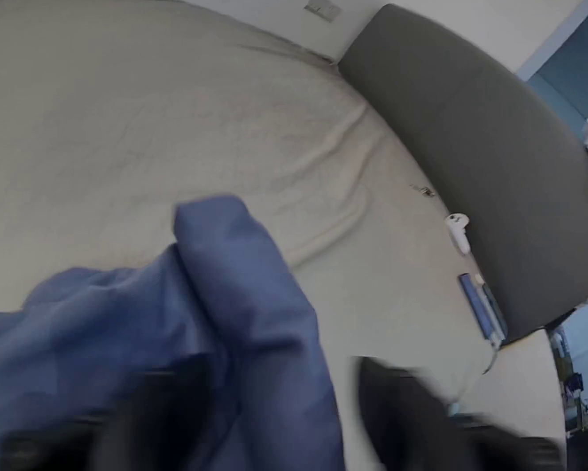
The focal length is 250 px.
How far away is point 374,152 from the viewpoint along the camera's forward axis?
1.928 ft

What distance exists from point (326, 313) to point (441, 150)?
30.03 inches

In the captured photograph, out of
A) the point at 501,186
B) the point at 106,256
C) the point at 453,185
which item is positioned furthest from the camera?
the point at 453,185

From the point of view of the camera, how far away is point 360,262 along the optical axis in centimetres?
31.5

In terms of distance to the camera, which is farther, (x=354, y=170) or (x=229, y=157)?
(x=354, y=170)

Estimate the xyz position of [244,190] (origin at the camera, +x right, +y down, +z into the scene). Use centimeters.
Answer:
(-5.3, -4.9, 26.9)

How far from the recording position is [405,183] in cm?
59.7

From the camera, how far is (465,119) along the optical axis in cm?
64.4

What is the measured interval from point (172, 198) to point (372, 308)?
24.8 centimetres

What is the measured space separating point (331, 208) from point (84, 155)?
0.301m

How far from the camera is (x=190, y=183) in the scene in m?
0.234

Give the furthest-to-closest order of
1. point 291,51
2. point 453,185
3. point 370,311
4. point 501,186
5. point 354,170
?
point 291,51
point 453,185
point 501,186
point 354,170
point 370,311

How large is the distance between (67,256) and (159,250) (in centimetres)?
7.5

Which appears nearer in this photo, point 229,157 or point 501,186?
point 229,157

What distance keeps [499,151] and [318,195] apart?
64.6 cm

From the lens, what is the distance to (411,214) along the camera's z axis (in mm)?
506

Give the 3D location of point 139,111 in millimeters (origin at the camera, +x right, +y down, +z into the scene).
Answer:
(-185, -152, 245)

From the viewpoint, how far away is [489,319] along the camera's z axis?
469mm

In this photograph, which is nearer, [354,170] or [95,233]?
[95,233]

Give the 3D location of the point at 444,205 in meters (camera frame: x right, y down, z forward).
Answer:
(0.484, -0.100, 0.721)

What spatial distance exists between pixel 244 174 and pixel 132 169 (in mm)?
126

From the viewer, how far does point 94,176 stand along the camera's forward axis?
0.578 ft

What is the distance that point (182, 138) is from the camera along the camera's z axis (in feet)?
0.858
